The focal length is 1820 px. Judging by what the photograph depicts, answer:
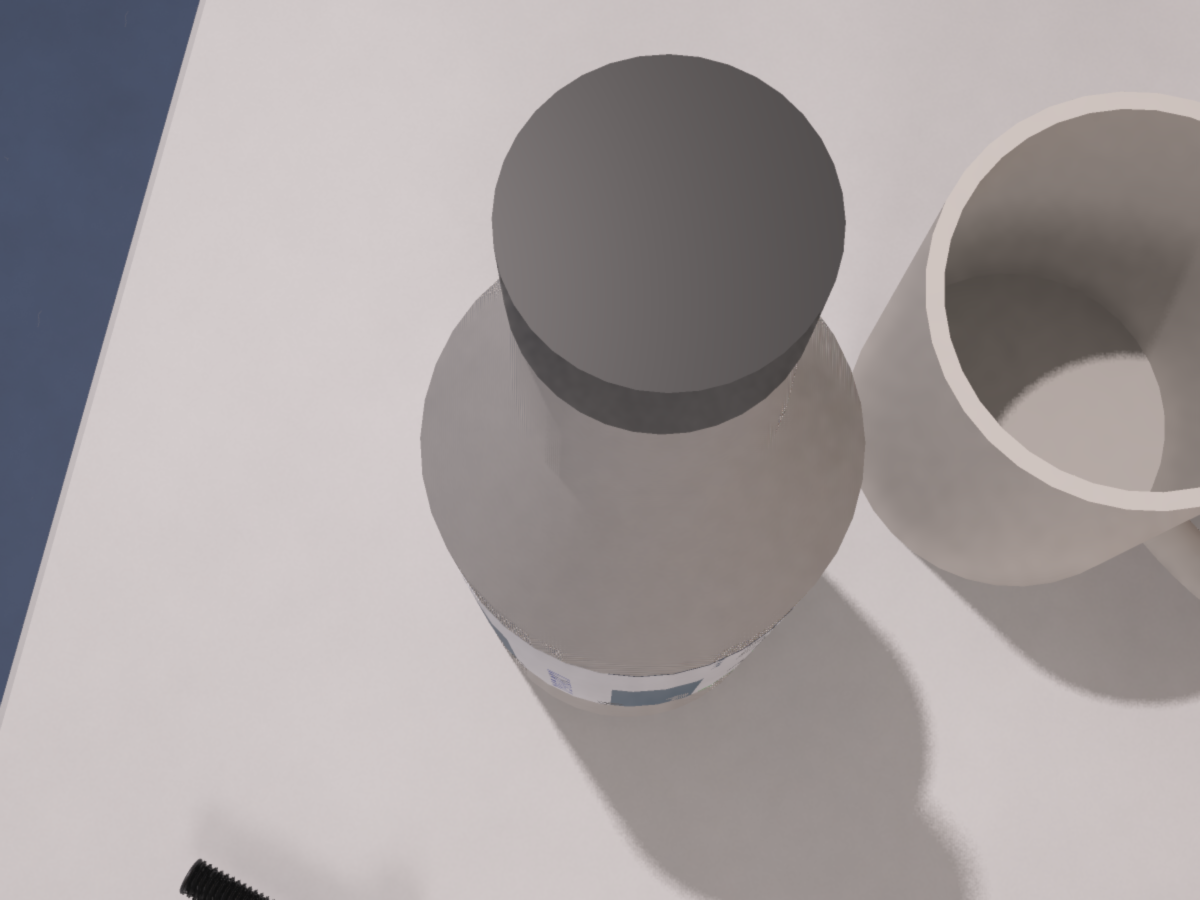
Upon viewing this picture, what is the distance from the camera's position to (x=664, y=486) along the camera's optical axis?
193mm

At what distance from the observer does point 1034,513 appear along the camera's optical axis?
30.6 centimetres

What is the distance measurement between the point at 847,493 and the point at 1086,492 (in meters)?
0.065

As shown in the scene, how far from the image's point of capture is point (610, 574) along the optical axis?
8.60 inches

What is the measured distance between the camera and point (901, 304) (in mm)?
318

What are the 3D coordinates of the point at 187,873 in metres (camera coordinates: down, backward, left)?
(0.083, -0.356, 0.081)

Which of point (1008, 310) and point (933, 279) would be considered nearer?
point (933, 279)

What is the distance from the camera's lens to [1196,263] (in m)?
0.341

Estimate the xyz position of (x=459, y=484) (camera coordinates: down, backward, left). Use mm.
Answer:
(4, -230, 18)

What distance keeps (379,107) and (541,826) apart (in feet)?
0.522

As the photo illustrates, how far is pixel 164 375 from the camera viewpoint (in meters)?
0.389

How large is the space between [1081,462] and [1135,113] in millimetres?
101

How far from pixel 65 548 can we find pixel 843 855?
17.3cm

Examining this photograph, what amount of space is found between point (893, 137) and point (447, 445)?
0.653ft

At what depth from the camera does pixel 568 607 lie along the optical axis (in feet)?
0.752

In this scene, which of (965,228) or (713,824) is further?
(713,824)

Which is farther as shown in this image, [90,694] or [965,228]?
[90,694]

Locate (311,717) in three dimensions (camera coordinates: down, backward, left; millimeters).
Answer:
(55, -375, 59)

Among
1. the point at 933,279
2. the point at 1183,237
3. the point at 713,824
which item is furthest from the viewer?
the point at 713,824

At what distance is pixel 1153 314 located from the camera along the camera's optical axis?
37.1cm

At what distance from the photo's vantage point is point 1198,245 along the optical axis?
1.103ft

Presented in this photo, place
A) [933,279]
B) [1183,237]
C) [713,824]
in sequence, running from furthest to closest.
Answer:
[713,824]
[1183,237]
[933,279]

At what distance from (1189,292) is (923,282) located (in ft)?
0.274
